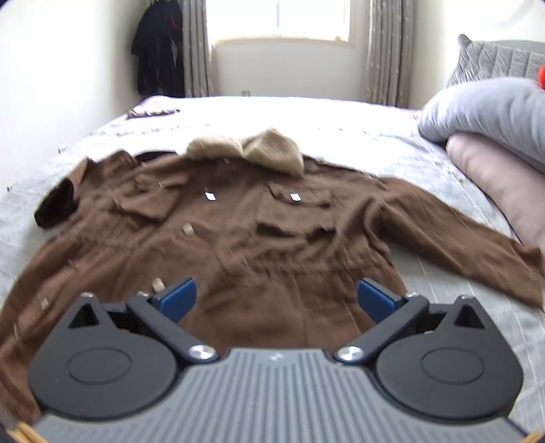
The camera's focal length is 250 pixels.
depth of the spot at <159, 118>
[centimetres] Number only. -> 105.5
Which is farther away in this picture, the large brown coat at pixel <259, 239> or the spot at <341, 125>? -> spot at <341, 125>
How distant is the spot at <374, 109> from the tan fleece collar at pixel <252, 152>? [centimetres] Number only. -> 107.9
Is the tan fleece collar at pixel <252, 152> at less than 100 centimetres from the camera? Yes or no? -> Yes.
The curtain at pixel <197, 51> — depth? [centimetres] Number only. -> 194.4
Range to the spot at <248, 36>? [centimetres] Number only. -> 198.9
